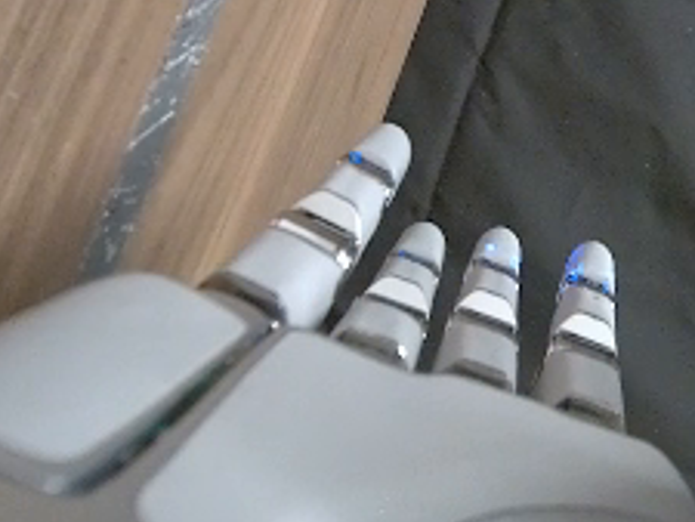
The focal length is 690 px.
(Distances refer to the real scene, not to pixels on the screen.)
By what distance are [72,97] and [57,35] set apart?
0.016m

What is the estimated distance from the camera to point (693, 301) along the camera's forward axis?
1.387 ft

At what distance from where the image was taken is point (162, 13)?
0.202 meters

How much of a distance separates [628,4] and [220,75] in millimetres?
324

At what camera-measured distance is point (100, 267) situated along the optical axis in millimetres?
224

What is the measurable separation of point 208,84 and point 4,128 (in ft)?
0.260

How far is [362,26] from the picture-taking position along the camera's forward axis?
0.357 metres

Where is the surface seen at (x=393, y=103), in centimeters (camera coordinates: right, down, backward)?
(3.4, -9.8, -46.6)

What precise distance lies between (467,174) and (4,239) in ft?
1.042

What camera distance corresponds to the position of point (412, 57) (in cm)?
46.6

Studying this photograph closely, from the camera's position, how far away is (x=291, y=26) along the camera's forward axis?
0.920ft

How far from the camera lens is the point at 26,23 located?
163 mm

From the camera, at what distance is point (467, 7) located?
46.2 cm

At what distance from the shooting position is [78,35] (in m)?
0.178

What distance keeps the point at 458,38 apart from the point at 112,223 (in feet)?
1.009

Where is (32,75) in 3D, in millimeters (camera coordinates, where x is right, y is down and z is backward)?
(-64, -38, -171)

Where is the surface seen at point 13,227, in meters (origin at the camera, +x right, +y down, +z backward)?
(-0.071, -0.008, -0.184)

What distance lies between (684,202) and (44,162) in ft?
1.250
